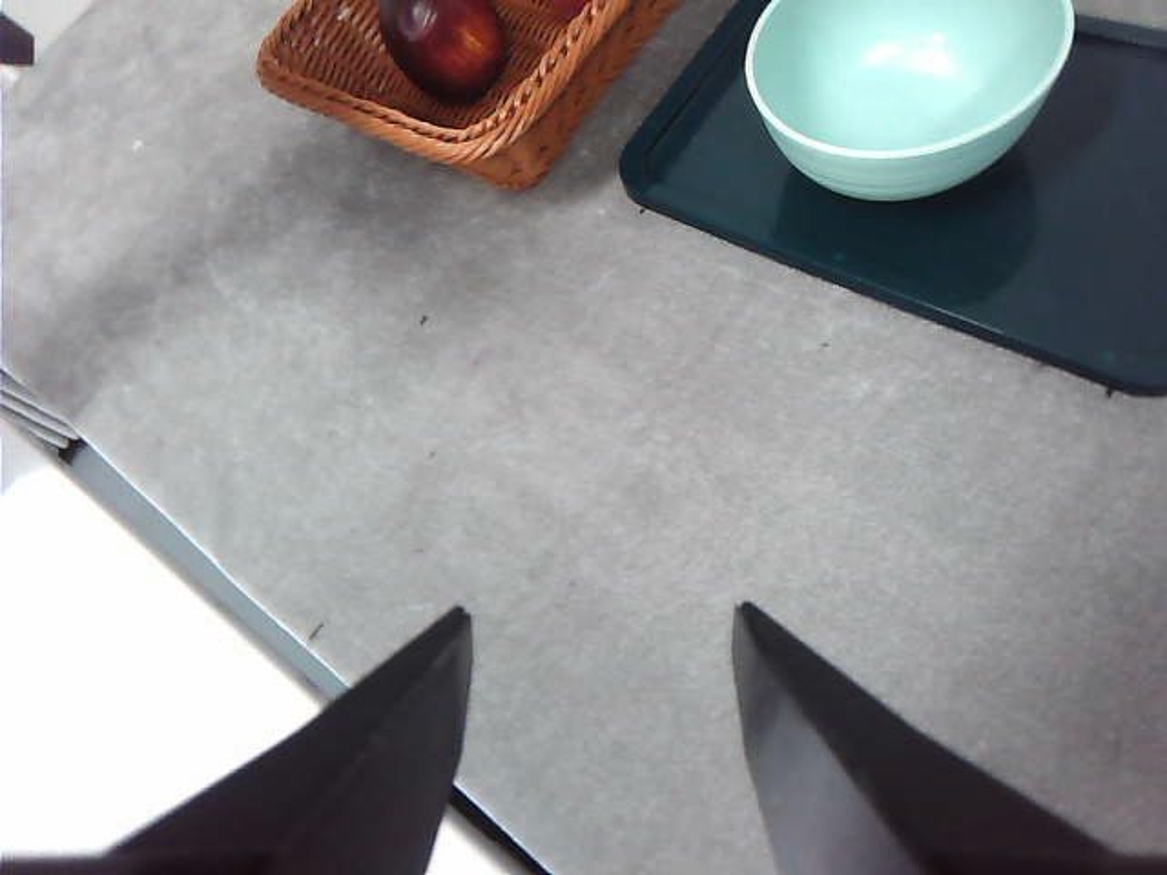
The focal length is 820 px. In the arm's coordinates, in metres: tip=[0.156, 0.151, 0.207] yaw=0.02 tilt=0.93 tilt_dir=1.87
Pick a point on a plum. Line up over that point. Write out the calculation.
Plum: at (442, 41)
Going straight down, the gripper lands at: (789, 781)
Offset right in the picture ≈ -0.127 m
Offset up in the picture ≈ 0.347 m
Picture right, in the arm's axes = (cos(yaw), sin(yaw)) = (cos(0.02), sin(0.02)) = (1.000, 0.020)
Picture up, in the arm's axes = (-sin(yaw), cos(yaw)) = (-0.020, 1.000)
Move = offset right × picture right + offset up × picture up = -0.127 × (1.000, 0.020) + 0.347 × (-0.020, 1.000) = (-0.134, 0.344) m
New position = tip + move = (0.156, 0.151) + (-0.134, 0.344) = (0.022, 0.495) m
Distance to move = √((-0.134)² + 0.344²) = 0.369 m
Lined up before moving (within 0.02 m)? 0.369 ≥ 0.02, so no
